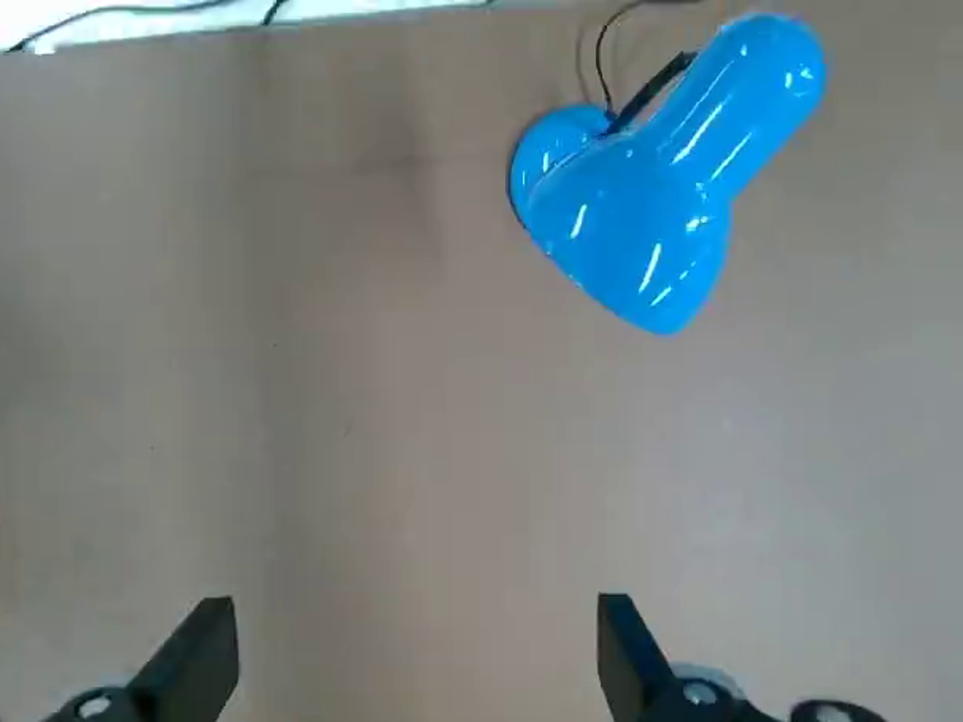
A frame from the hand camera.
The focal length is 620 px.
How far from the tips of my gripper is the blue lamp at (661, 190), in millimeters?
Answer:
202 mm.
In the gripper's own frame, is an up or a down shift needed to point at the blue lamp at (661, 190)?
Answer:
Up.
